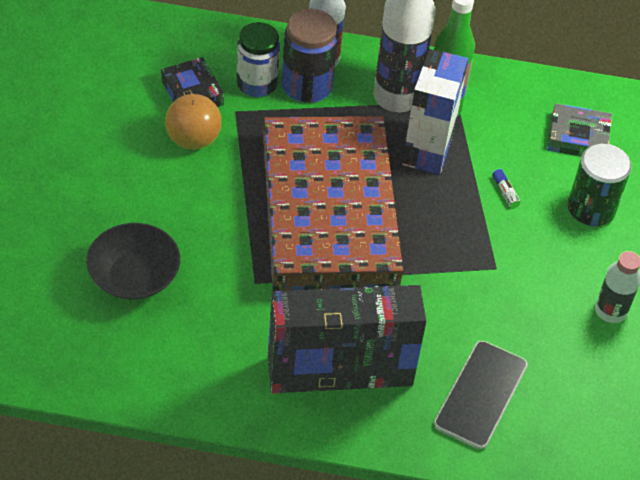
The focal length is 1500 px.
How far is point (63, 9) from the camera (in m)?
2.44
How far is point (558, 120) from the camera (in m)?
2.31
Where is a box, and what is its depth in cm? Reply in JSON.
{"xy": [434, 111], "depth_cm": 216.6}
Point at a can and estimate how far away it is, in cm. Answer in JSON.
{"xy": [599, 184], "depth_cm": 214.8}
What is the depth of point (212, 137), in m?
2.24
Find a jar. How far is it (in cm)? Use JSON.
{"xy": [309, 55], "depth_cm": 225.4}
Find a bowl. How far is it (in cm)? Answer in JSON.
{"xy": [133, 260], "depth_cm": 213.1}
